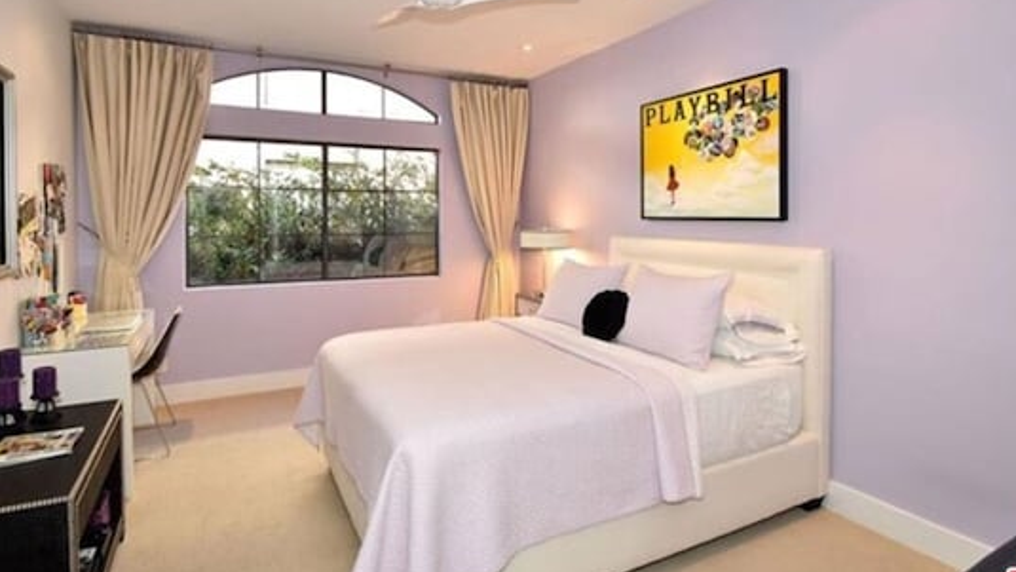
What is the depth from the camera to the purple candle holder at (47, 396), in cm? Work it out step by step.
Edge pixels: (45, 365), (45, 427)
Actual size parallel to the image plane ≈ 25.9 cm
Apparent size = 427 - 365 = 62 px
Focal length ≈ 540 px
Depth = focal length · actual size / apparent size = 540 · 25.9 / 62 = 225.6 cm
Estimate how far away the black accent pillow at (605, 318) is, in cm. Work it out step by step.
Edge pixels: (605, 289), (605, 342)
Actual size parallel to the image plane ≈ 29.7 cm
Apparent size = 342 - 289 = 53 px
Depth = focal length · actual size / apparent size = 540 · 29.7 / 53 = 302.6 cm
